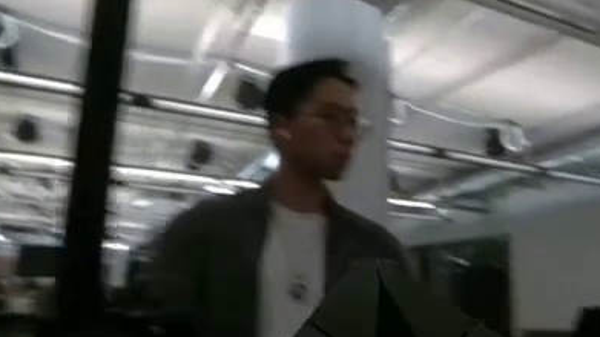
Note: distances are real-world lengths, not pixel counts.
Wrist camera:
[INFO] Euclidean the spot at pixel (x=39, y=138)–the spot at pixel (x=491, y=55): 5.36 meters
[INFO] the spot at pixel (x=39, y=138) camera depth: 6.40 meters
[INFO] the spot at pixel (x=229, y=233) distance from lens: 0.94 meters
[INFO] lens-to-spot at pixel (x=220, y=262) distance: 0.91 meters
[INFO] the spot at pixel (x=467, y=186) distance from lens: 6.69 meters
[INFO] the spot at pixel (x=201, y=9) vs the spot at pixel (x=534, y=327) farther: The spot at pixel (x=534, y=327)
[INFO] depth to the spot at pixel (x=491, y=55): 4.14 meters
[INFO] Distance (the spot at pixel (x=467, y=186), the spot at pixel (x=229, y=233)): 6.24 meters
